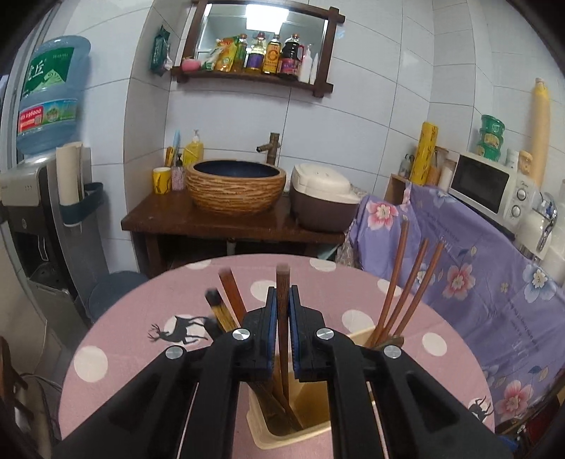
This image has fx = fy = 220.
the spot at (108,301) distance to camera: 0.56 m
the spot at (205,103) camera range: 0.84 m
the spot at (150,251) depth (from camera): 0.68 m
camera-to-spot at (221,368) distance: 0.06 m
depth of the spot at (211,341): 0.31 m
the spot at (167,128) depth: 0.85 m
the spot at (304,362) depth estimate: 0.07 m
